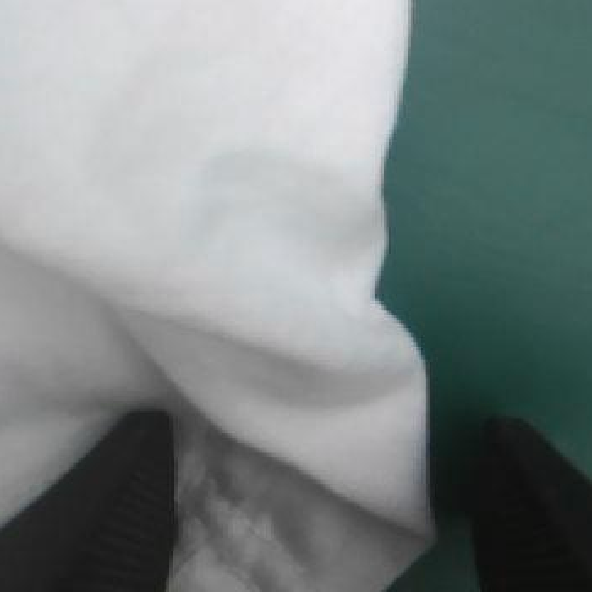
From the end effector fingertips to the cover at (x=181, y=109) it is 5.6cm.
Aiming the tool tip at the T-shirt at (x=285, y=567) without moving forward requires 0.6cm to the left and 1.4cm down.
